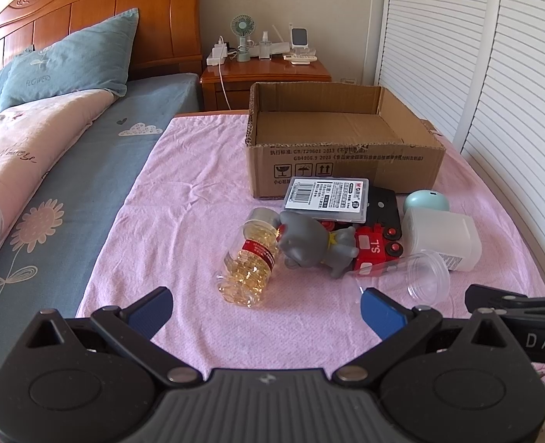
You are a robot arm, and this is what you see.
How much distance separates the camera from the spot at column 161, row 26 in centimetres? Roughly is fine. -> Roughly 90cm from the viewpoint.
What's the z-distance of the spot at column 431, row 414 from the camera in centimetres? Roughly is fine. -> Maybe 4cm.
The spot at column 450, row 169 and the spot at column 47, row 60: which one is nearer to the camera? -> The spot at column 450, row 169 is nearer.
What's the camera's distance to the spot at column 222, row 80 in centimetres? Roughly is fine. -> 91cm or so.
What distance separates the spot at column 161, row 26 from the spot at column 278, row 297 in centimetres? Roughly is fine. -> Around 116cm.
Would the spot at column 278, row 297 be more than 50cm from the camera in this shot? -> no
